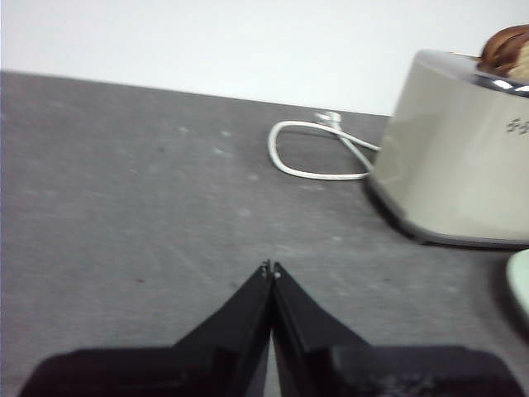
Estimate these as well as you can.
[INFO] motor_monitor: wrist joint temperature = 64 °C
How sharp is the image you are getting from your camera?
Somewhat soft and blurry.
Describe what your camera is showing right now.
A cream-coloured toaster with something brown and bread-like at its top stands on a dark grey surface near a white cord, with the edge of a pale round object at the right and black gripper fingers at the bottom.
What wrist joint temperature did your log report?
The log reported a wrist joint temperature of 64 °C.
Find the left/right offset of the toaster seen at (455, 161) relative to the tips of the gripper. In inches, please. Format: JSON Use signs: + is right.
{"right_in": 6.9}
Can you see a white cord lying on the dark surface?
Yes, there is one.
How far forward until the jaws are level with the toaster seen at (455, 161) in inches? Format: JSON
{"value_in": 9.6}
